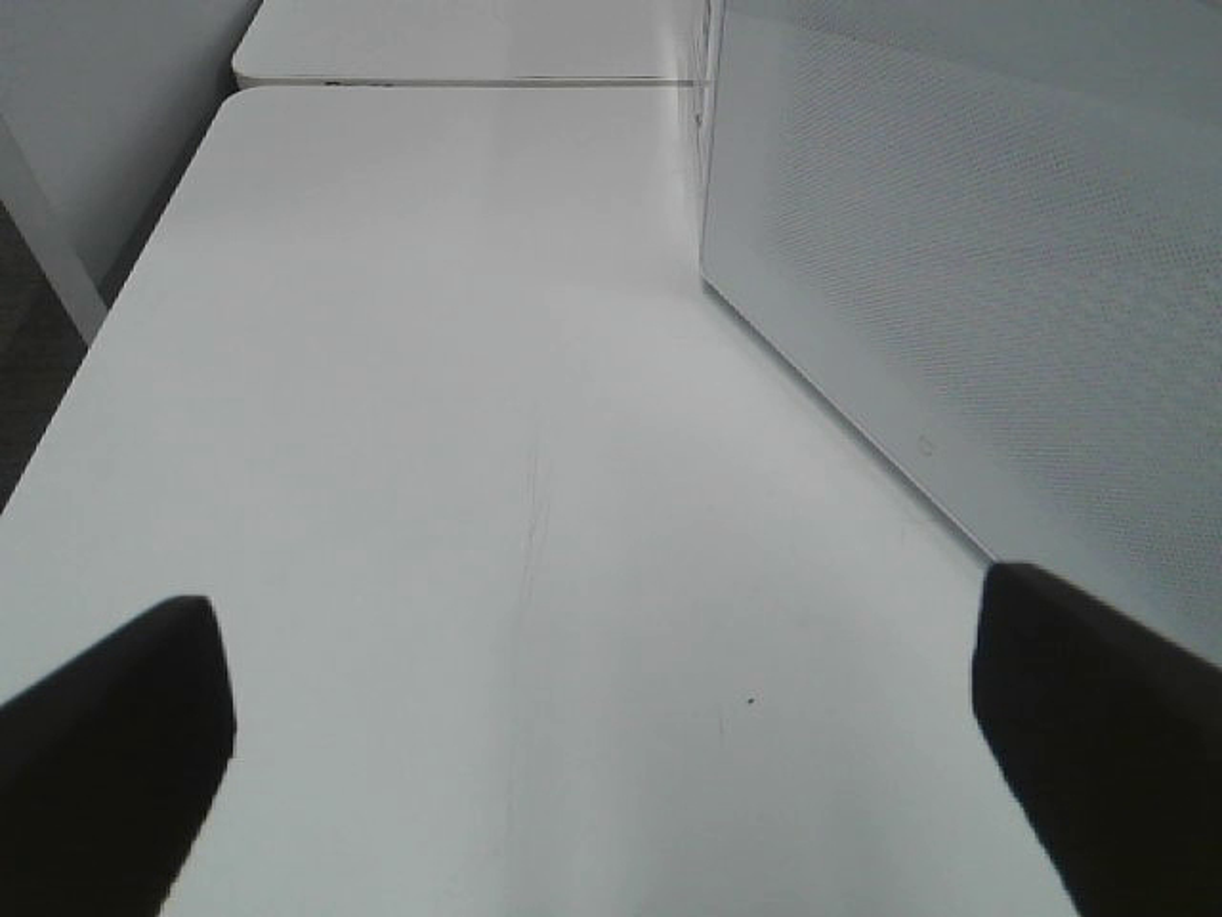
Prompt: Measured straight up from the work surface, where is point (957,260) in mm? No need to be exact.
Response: It's 138 mm up.

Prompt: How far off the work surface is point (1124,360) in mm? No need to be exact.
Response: Its height is 147 mm.

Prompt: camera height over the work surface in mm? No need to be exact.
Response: It's 373 mm up.

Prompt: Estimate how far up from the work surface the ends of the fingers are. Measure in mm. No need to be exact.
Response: I'd estimate 261 mm.

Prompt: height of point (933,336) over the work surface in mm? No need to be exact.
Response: It's 98 mm up.

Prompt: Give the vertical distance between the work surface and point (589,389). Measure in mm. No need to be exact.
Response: It's 0 mm up.

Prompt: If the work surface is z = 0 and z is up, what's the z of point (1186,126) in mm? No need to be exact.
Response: It's 225 mm up.

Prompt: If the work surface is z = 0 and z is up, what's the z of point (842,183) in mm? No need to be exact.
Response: It's 133 mm up.

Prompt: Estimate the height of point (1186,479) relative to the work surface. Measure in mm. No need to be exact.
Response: Its height is 124 mm.

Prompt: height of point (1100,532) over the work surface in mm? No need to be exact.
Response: It's 77 mm up.

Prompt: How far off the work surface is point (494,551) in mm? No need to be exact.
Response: Its height is 0 mm.

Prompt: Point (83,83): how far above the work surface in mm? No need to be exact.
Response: It's 78 mm up.

